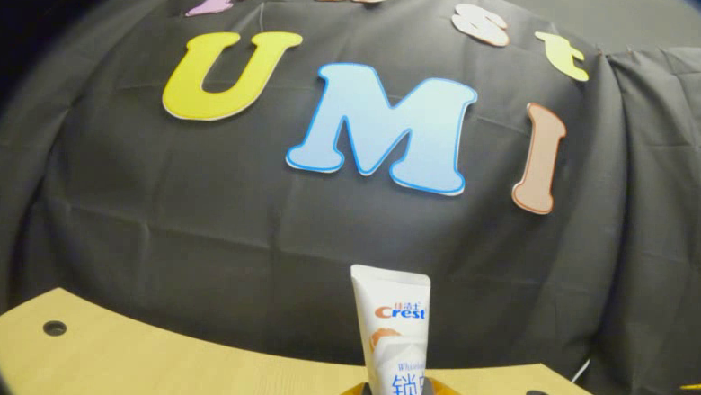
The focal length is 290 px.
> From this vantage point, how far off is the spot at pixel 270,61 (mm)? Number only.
697
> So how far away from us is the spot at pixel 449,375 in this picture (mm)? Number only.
433
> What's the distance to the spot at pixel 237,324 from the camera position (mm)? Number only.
593
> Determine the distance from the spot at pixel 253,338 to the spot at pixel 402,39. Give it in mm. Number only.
1018
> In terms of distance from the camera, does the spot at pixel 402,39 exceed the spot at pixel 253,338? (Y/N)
Y
